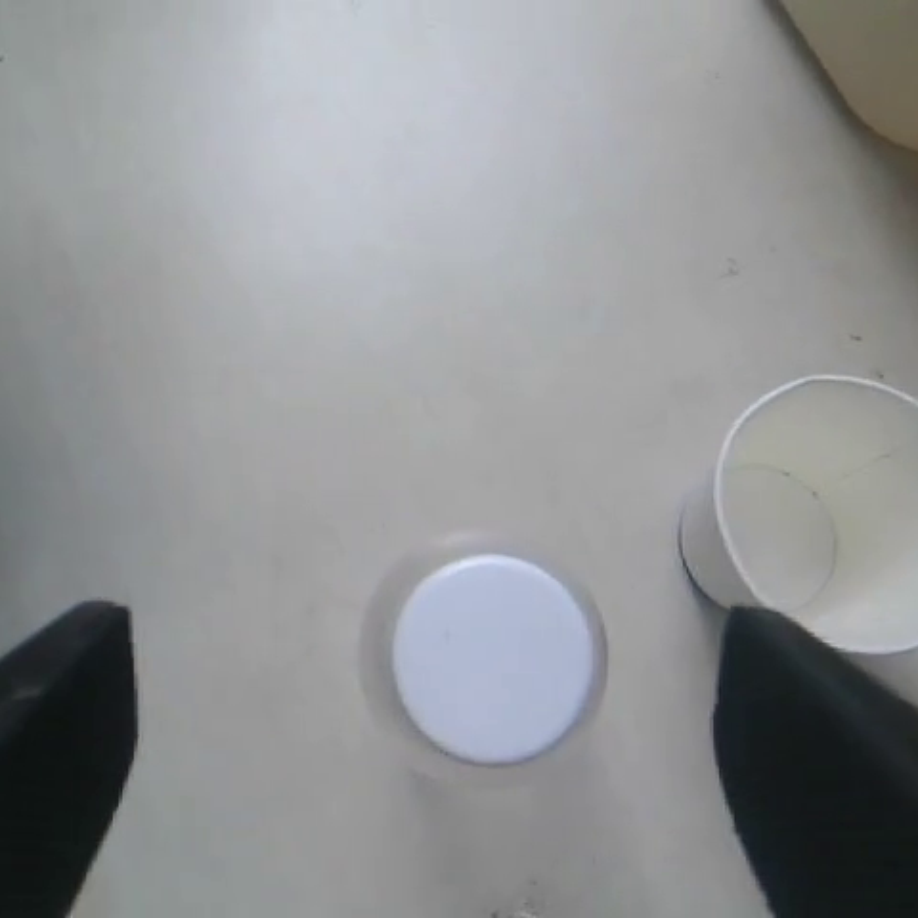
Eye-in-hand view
**quick one: does the white paper cup move right or left to get to the white cap @ <492, 656>?**
left

**compared to the white cap @ <492, 656>, is the white paper cup farther from or closer to the camera?**
farther

**To be placed on the white cap @ <492, 656>, does the white paper cup have to go down or up in the frame?**
down

